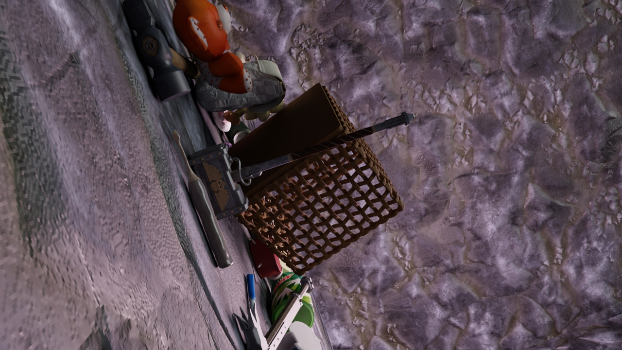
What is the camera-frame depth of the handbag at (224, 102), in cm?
88.5
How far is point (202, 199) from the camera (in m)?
0.552
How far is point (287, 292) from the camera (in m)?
0.875
